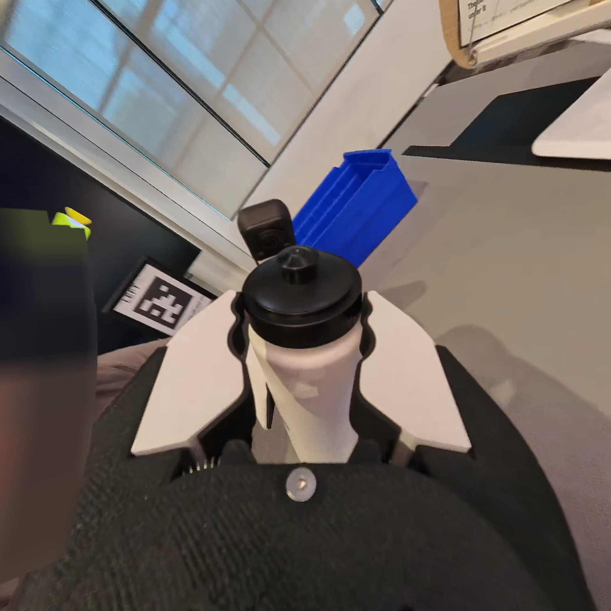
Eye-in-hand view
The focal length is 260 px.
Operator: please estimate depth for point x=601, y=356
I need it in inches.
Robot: 7.1 inches.
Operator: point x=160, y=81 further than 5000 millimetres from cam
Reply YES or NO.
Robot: NO
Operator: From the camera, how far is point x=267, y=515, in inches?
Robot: Point x=267, y=515 sits about 1.8 inches away.
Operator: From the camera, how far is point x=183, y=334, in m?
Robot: Close to 0.096 metres.
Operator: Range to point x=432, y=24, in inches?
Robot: About 88.2 inches from the camera.
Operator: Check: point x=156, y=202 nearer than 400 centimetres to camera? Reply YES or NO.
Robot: YES
